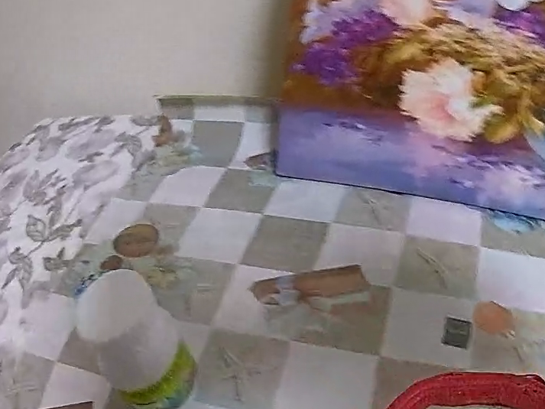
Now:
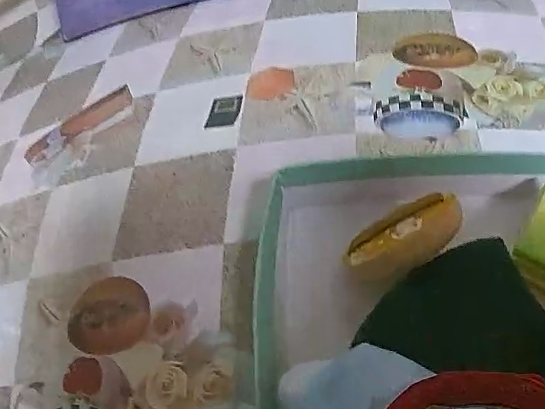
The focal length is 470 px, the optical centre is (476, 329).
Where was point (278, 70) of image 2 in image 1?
[497, 306]
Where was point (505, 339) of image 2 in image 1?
out of view
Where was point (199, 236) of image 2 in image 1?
out of view
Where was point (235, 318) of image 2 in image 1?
out of view
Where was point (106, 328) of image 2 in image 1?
out of view
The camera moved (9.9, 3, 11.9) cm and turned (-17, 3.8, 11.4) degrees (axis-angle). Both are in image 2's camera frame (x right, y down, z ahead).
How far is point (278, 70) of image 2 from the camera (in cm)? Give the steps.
In image 1: (497, 306)
Lens distortion: too large to triangulate
Estimated depth: about 23.9 cm
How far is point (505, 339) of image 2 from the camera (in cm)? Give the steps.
In image 1: out of view, so can't triangulate
Estimated depth: about 17.2 cm
